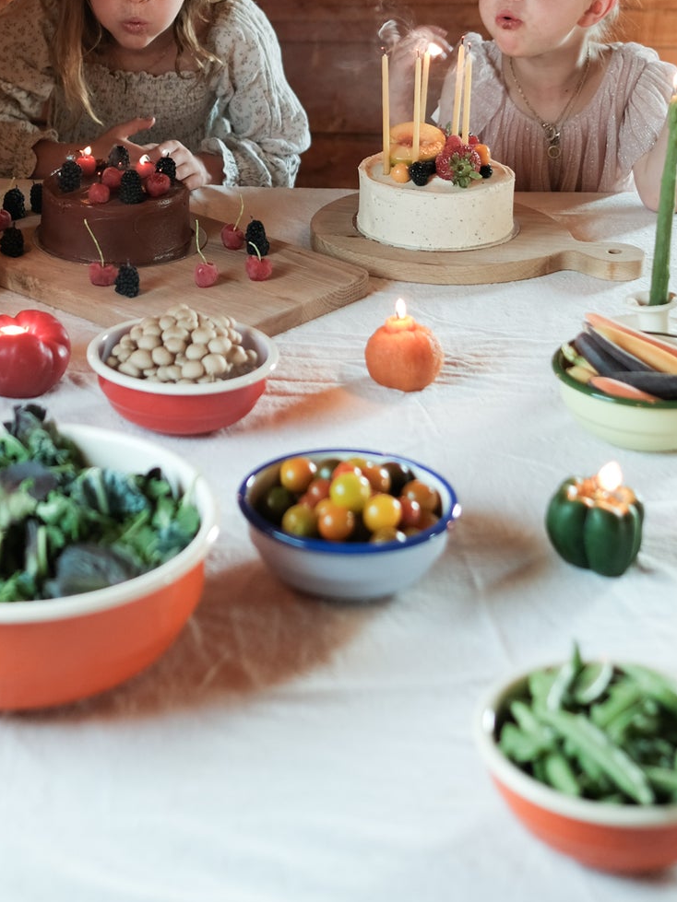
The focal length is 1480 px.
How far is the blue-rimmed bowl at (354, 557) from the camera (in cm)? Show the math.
Endpoints: (240, 510), (460, 510)
True size ≈ 14.5 cm
Size in pixels = 460 − 240 = 220 px
Distance = focal length × true size ÷ size in pixels = 1480 × 14.5 ÷ 220 = 97.5 cm
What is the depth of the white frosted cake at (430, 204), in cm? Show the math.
Endpoints: (358, 198), (513, 212)
True size ≈ 17.2 cm
Size in pixels = √((513 − 358)² + (212 − 198)²) = 156 px
Distance = focal length × true size ÷ size in pixels = 1480 × 17.2 ÷ 156 = 163.2 cm
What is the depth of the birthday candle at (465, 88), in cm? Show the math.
Endpoints: (466, 45), (462, 142)
True size ≈ 11.2 cm
Size in pixels = √((466 − 462)² + (142 − 45)²) = 97 px
Distance = focal length × true size ÷ size in pixels = 1480 × 11.2 ÷ 97 = 170.9 cm
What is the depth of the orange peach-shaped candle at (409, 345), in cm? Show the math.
Endpoints: (424, 325), (380, 384)
True size ≈ 6.5 cm
Size in pixels = √((424 − 380)² + (384 − 325)²) = 74 px
Distance = focal length × true size ÷ size in pixels = 1480 × 6.5 ÷ 74 = 130.0 cm
